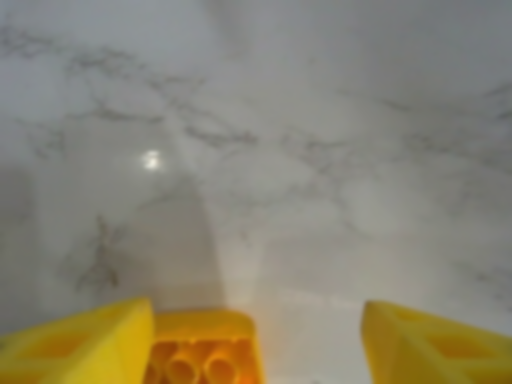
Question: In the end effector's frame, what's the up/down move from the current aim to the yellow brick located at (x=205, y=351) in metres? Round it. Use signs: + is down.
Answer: 0.03

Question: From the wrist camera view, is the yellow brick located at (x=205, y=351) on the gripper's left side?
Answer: yes

